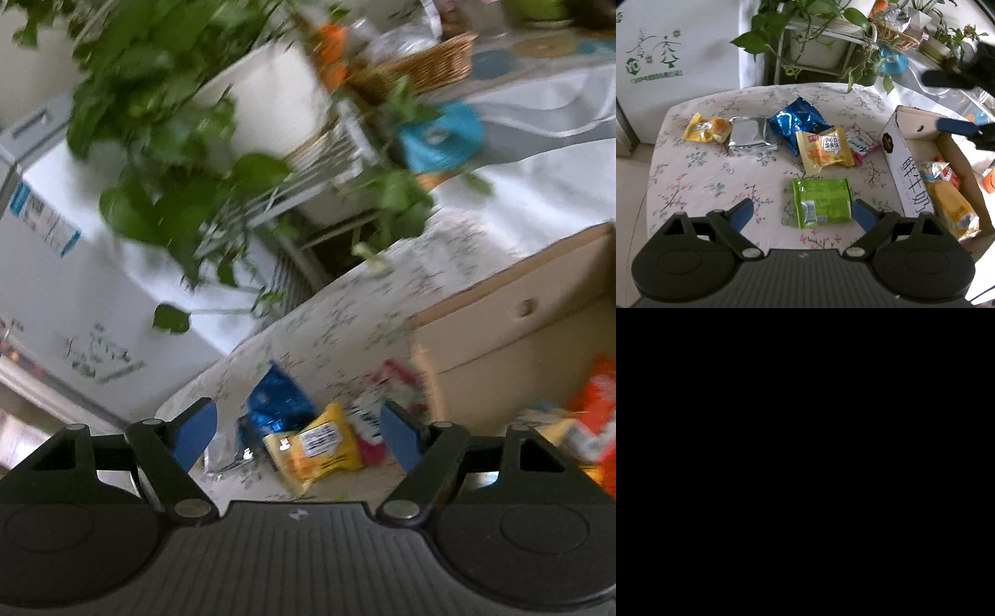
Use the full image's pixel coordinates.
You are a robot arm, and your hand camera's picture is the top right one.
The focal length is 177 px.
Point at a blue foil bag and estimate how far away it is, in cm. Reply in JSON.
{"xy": [798, 121], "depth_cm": 25.6}
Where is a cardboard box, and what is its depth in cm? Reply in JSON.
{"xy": [897, 147], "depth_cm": 26.0}
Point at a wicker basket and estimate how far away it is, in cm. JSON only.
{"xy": [897, 35], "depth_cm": 33.1}
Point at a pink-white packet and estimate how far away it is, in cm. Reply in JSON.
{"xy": [862, 144], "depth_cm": 28.9}
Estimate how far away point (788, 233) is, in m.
0.196
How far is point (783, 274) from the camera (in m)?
0.048
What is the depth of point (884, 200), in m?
0.244
